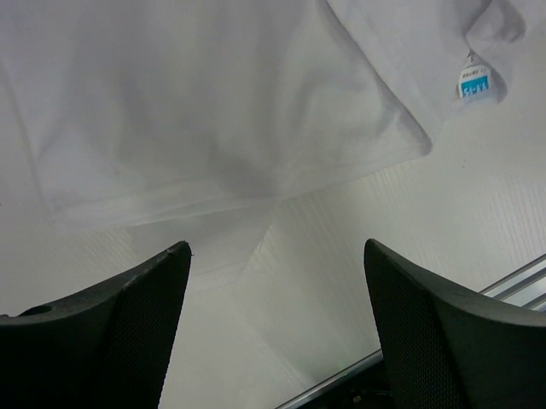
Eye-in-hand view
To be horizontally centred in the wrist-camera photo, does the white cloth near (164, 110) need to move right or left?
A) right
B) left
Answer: A
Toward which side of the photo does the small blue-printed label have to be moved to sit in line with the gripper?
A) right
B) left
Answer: B
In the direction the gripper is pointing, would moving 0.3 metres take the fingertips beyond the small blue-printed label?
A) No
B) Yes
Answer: B
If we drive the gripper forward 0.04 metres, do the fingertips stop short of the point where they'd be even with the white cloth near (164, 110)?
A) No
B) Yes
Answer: B
